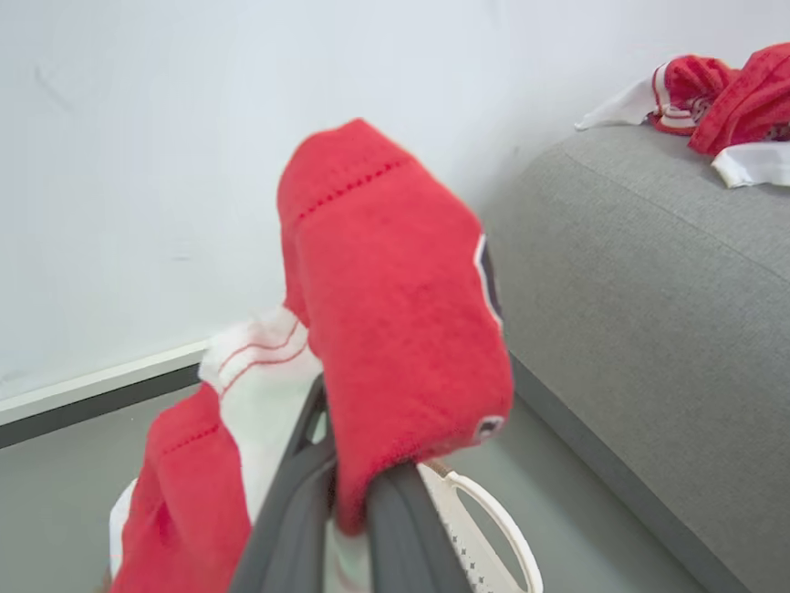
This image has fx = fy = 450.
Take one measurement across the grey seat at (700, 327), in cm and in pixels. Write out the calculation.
Actual size ≈ 43.0 cm
Edges: (700, 155), (700, 580)
Size in pixels = 580 − 155 = 425 px
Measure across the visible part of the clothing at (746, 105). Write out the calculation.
Actual size ≈ 11.8 cm
Edges: (720, 174), (769, 47)
Size in pixels = √((769 − 720)² + (174 − 47)²) = 136 px
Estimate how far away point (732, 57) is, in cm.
74.2
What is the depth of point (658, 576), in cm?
48.1
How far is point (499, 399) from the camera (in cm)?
8.1
